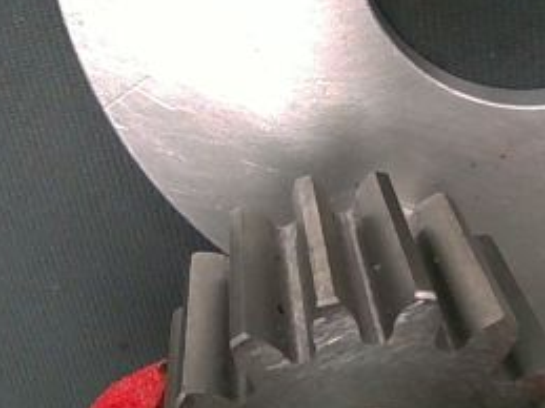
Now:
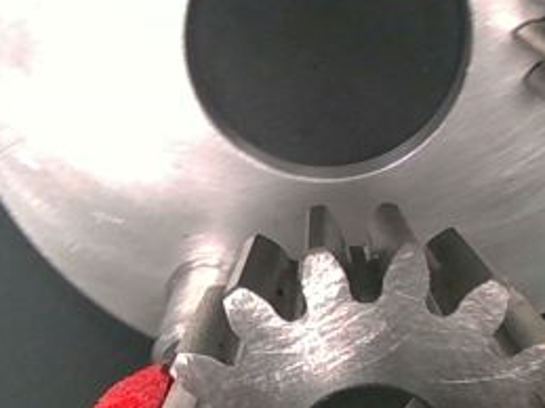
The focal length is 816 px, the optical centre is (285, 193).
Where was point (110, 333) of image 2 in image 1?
hidden
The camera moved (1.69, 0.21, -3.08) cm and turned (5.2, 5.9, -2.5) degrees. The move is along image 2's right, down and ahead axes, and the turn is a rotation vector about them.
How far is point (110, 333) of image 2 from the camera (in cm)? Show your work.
Same point in image 1: hidden, so can't triangulate
Estimated depth: about 17.1 cm
